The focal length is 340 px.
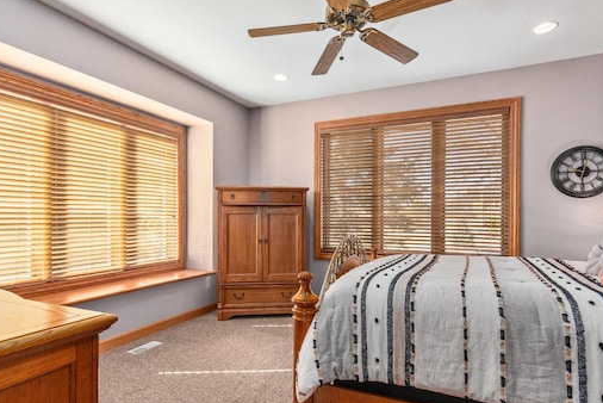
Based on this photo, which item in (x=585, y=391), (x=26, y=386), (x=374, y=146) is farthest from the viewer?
(x=374, y=146)

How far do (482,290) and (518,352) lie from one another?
24 centimetres

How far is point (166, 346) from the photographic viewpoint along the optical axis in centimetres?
287

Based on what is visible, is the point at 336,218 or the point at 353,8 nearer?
the point at 353,8

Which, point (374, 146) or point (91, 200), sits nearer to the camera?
point (91, 200)

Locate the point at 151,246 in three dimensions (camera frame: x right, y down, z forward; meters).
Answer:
(-1.58, 0.48, 3.63)

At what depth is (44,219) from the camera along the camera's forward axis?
2.72 m

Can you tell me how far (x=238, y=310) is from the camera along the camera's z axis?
11.8 ft

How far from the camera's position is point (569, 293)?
124 cm

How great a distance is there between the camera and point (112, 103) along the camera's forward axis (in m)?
3.22

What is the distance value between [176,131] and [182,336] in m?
2.20

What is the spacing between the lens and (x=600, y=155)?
9.58 feet

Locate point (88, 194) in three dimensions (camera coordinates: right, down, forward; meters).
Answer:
(-1.86, -0.05, 3.04)

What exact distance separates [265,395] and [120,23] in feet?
9.23

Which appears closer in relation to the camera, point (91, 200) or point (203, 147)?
point (91, 200)

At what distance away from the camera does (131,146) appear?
3.44 meters

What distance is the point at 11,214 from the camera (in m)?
2.52

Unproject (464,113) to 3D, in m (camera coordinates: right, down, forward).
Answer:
(1.67, -0.89, 3.46)

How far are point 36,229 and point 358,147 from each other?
3109 mm

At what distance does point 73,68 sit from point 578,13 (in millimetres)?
3644

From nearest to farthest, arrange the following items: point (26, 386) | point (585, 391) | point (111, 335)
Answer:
1. point (26, 386)
2. point (585, 391)
3. point (111, 335)

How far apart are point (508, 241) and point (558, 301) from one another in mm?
2334

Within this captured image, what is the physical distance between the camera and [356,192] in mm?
3963
